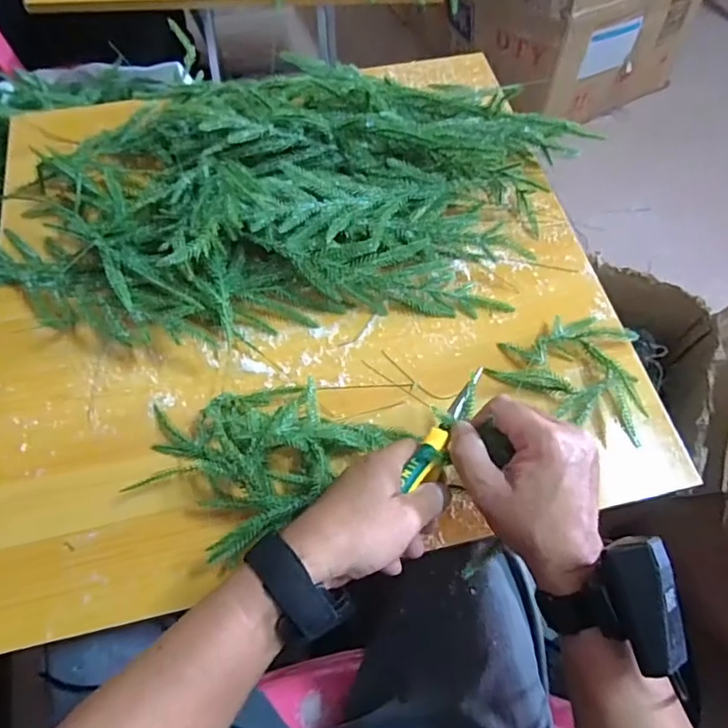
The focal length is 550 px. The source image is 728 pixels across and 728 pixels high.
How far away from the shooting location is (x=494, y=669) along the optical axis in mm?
439

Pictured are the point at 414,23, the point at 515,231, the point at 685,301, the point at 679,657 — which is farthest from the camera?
the point at 414,23

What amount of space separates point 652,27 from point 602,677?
1.378 metres

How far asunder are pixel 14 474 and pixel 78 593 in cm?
11.6

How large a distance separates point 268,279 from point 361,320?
3.86 inches

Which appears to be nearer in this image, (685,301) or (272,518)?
(272,518)

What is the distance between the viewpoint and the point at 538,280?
563 mm

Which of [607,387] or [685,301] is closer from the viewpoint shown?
[607,387]

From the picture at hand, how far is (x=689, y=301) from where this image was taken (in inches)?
30.07

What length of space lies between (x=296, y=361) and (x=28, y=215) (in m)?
0.348

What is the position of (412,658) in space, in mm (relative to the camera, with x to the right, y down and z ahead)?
(40, 244, 458)

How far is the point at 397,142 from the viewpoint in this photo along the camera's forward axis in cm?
56.4

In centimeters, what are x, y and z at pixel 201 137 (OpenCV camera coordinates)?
(-16.7, -23.4, 57.0)

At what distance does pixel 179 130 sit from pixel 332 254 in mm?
232

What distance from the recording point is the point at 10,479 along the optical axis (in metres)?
0.457

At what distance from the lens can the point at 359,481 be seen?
13.91 inches

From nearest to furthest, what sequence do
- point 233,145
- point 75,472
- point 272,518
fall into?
point 272,518 < point 75,472 < point 233,145

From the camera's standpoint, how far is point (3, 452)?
467 mm

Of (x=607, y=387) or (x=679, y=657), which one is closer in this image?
(x=679, y=657)

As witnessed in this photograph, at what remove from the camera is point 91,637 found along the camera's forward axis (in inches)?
17.38

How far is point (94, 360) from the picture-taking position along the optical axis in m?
0.513

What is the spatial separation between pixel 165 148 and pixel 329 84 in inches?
7.35

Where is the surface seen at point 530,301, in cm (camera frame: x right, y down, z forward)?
(16.5, -6.2, 54.8)
